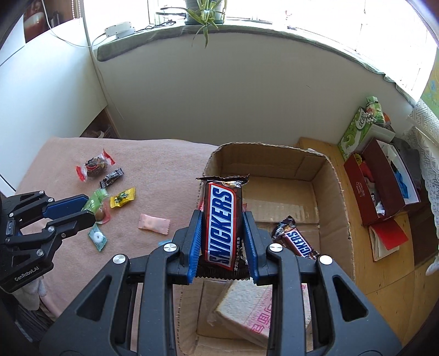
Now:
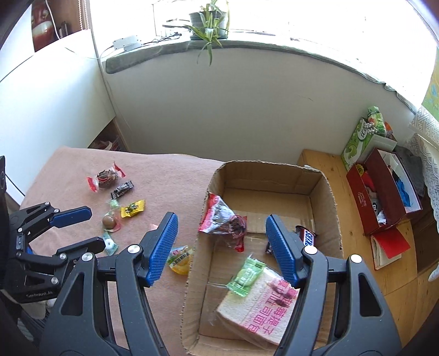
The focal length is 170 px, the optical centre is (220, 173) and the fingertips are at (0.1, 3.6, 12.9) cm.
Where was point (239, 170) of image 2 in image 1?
[236, 154]
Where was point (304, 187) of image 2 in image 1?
[307, 172]
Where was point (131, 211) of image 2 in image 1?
[121, 200]
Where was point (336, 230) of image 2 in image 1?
[343, 218]
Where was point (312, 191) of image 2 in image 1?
[315, 177]
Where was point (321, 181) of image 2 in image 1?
[325, 166]
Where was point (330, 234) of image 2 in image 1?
[336, 223]
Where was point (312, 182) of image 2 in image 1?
[316, 167]
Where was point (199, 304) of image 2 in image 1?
[196, 302]
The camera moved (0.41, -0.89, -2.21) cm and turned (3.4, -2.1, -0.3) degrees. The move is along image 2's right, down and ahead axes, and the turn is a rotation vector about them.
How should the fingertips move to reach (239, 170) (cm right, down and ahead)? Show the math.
In image 1: (236, 154)
Lens distortion: small
Without the rotation = (236, 154) rotated by (-3.4, 2.1, 0.3) degrees = (242, 164)
Shift in y = 164 - 170 = -6 px, too small to triangulate
Depth ≈ 26.2 cm
Right of the camera = (x - centre x) * depth / focal length = (239 - 220) * 26.2 / 170 = 2.9 cm
Down from the camera = (y - centre y) * depth / focal length = (170 - 173) * 26.2 / 170 = -0.5 cm
Offset = (right, down, depth) - fingertips = (2.9, -0.5, 26.2) - (0.1, 3.6, 12.9) = (2.8, -4.1, 13.3) cm
Between the fingers? no
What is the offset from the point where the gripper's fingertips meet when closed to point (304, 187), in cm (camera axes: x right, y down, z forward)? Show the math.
In image 1: (307, 172)
Lens distortion: small
Without the rotation = (307, 172) rotated by (-3.4, 2.1, 0.3) degrees = (315, 183)
Shift in x = 315 - 304 = 11 px
Pixels from centre = 315 - 220 = 95 px
Depth = (focal length * move right - pixels from centre * move ahead) / shift = (170 * 0.41 - 95 * (-2.21)) / 11 = (69.7 - (-209.95)) / 11 = 279.65 / 11 = 25.4 cm
Right of the camera ≈ 13.8 cm
Down from the camera ≈ 2.3 cm
Offset = (right, down, depth) - fingertips = (13.8, 2.3, 25.4) - (0.1, 3.6, 12.9) = (13.7, -1.3, 12.5) cm
Between the fingers? no
